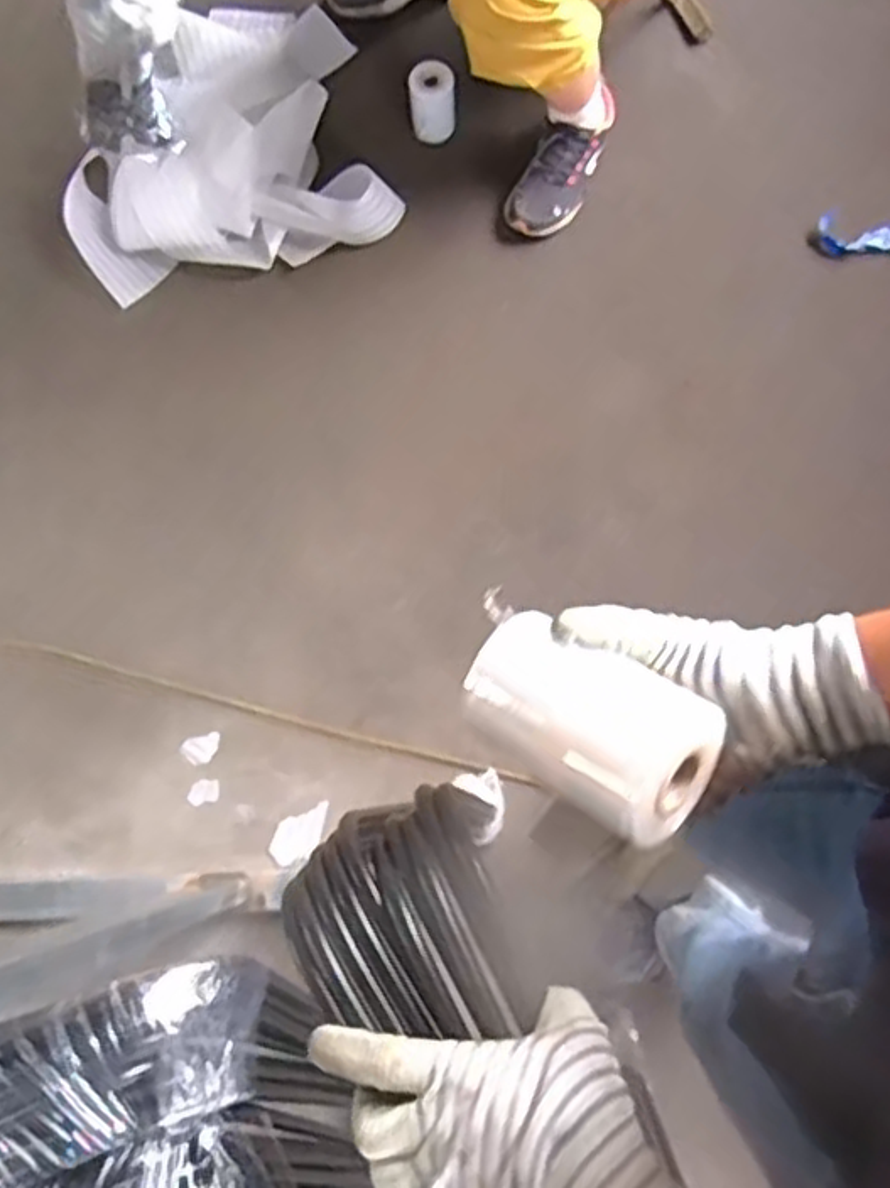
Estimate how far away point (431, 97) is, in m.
1.490
